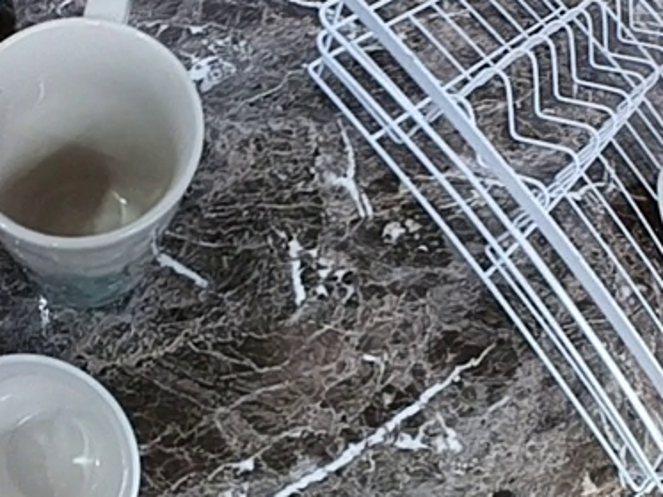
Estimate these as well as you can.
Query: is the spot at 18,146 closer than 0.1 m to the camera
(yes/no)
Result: No.
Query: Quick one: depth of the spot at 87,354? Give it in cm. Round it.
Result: 30 cm.
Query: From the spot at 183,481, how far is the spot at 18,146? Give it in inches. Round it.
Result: 7 in.
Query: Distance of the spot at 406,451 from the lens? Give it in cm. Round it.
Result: 34 cm.
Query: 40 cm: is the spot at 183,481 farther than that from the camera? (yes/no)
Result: No.
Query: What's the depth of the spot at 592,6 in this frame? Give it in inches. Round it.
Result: 22 in.
